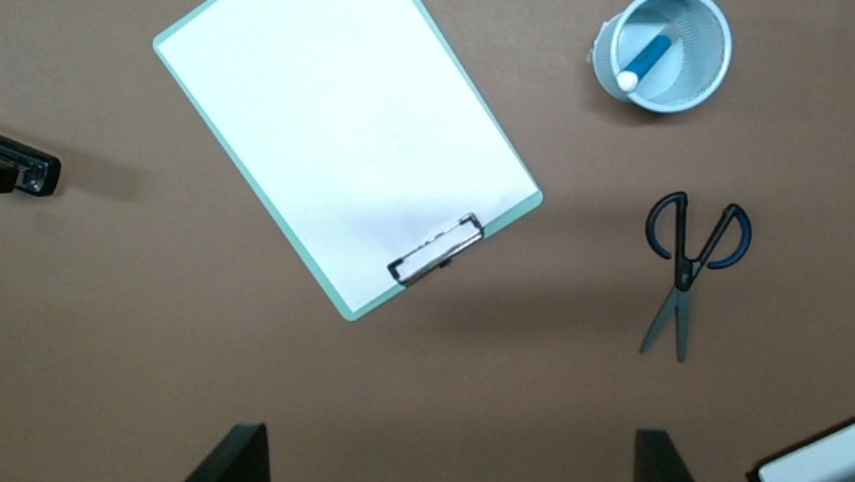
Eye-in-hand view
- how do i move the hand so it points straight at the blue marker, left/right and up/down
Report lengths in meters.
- Right 0.107m, then up 0.125m
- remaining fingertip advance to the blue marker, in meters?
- 0.295m
